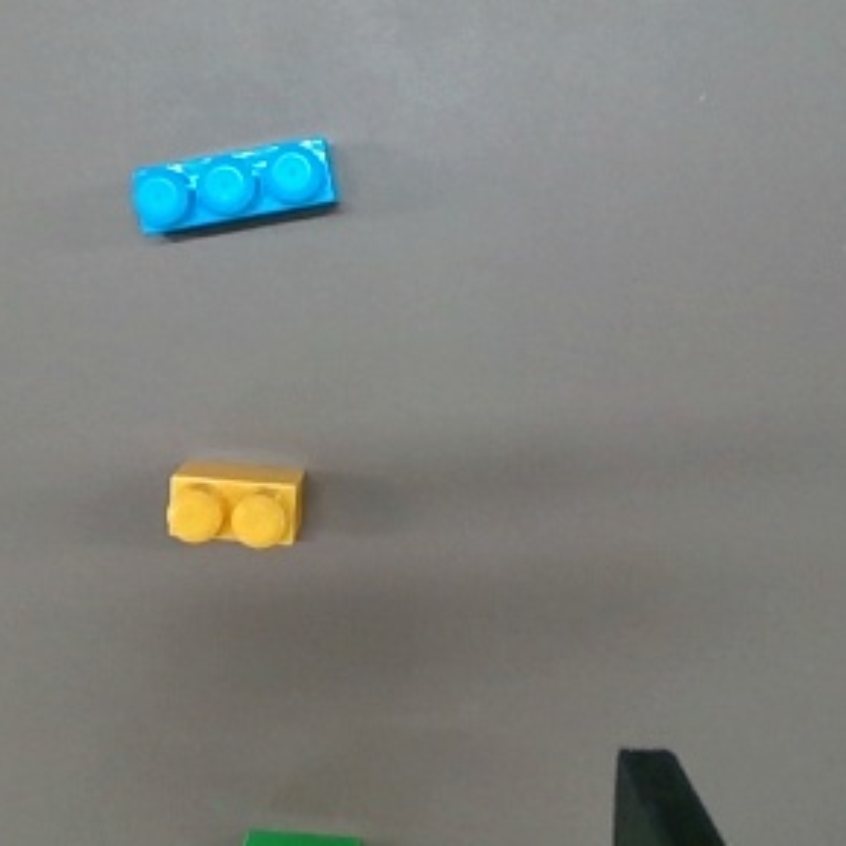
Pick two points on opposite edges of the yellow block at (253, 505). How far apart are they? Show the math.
Real span ~ 6.2 cm
Edge pixels: (171, 500), (299, 508)
Span in the image = sqrt((299 - 171)**2 + (508 - 500)**2) = 128 px
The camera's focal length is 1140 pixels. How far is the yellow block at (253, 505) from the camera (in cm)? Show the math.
Depth = focal length * real span / span in the image = 1140 * 6.2 / 128 = 55.2 cm
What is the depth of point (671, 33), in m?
0.561
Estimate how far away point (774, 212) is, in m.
0.568
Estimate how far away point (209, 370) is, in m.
0.590
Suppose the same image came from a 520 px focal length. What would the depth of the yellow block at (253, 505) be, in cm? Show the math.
Depth = focal length * real span / span in the image = 520 * 6.2 / 128 = 25.2 cm
